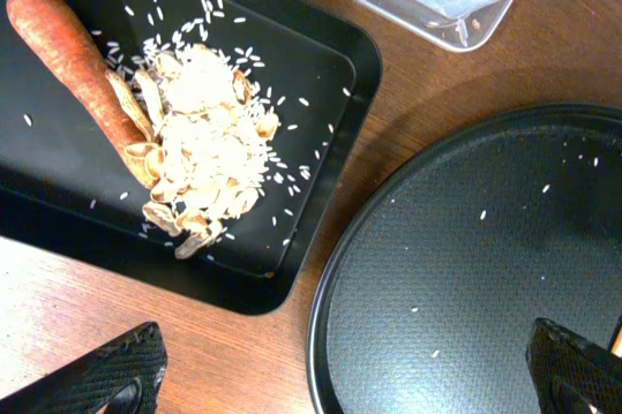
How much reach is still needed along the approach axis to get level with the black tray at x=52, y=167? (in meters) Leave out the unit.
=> 0.157
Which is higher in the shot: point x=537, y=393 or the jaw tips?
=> the jaw tips
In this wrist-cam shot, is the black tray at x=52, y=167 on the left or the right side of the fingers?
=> left
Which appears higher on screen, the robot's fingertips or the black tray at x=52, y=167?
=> the black tray at x=52, y=167
